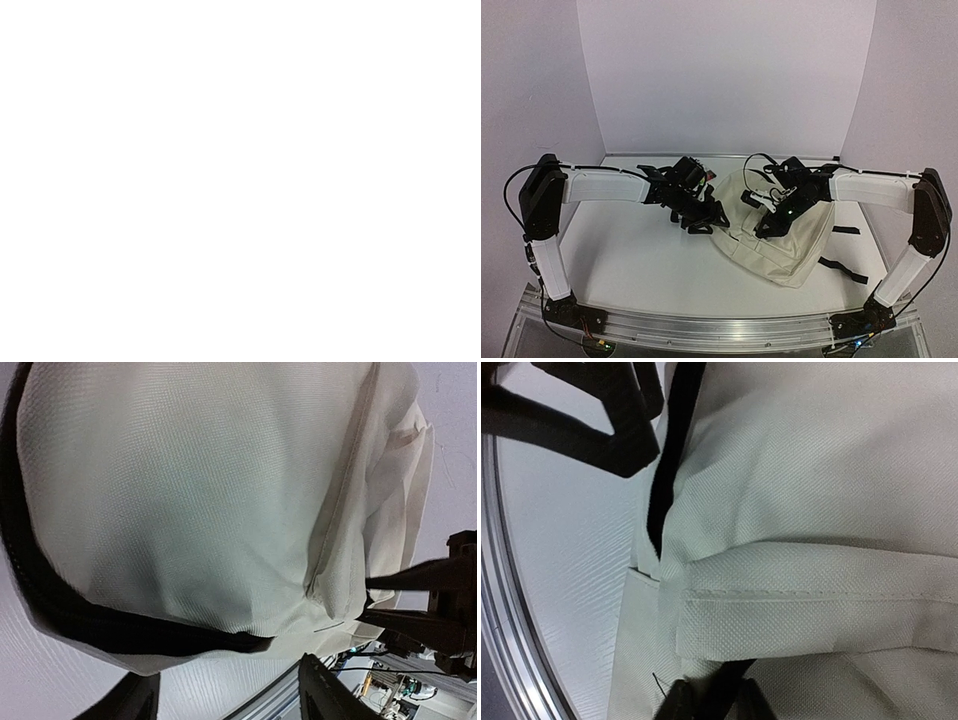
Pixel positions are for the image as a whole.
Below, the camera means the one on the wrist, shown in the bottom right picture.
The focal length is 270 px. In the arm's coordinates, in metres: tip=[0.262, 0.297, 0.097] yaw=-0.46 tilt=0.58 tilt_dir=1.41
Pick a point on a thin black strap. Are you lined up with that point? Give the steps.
Thin black strap: at (729, 684)
Going straight down, the gripper lands at: (724, 688)
Gap right in the picture ~ 0.003 m
Gap up in the picture ~ 0.004 m
Picture right, in the arm's axes = (cos(yaw), sin(yaw)) = (cos(-0.46), sin(-0.46)) = (0.896, -0.444)
Picture up, in the arm's axes = (-sin(yaw), cos(yaw)) = (0.444, 0.896)
Move = gap right * picture right + gap up * picture up = 0.003 * (0.896, -0.444) + 0.004 * (0.444, 0.896) = (0.004, 0.002) m
Target = tip + move = (0.262, 0.297) + (0.004, 0.002) = (0.266, 0.299) m
Distance to move = sqrt(0.004**2 + 0.002**2) = 0.004 m
Lined up (within 0.02 m)? 0.004 < 0.02, so yes
